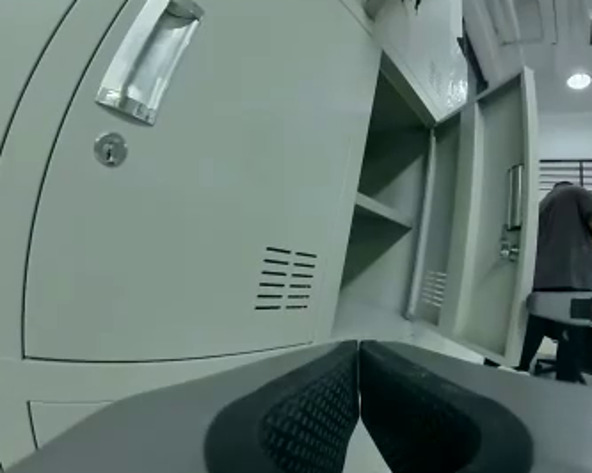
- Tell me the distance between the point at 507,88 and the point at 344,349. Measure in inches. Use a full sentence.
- A straight line from the point at 507,88 to the point at 344,349 would be 18.3 in long.
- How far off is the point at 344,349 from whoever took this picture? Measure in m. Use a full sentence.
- The range from the camera to the point at 344,349 is 0.103 m.
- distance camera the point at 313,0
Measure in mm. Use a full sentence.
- Seen from the camera, the point at 313,0 lies at a depth of 243 mm.
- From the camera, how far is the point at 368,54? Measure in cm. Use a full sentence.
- The point at 368,54 lies at roughly 31.7 cm from the camera.
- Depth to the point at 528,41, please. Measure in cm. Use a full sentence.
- The point at 528,41 has a depth from the camera of 307.0 cm.
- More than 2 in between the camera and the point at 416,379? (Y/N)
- Y.
